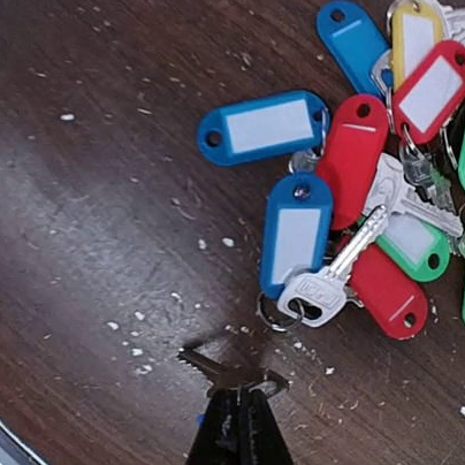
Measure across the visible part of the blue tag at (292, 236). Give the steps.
Physical span ≈ 2.1 cm
Edge pixels: (265, 233), (327, 241)
Span in the image = √((327 - 265)² + (241 - 233)²) = 63 px
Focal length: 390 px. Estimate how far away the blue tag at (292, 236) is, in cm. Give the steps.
Depth = focal length · physical span / span in the image = 390 · 2.1 / 63 = 13.0 cm
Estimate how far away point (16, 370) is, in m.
0.16
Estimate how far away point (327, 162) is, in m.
0.13
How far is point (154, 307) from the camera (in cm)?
15.1
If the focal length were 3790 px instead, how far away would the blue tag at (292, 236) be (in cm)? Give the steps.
Depth = focal length · physical span / span in the image = 3790 · 2.1 / 63 = 126.3 cm
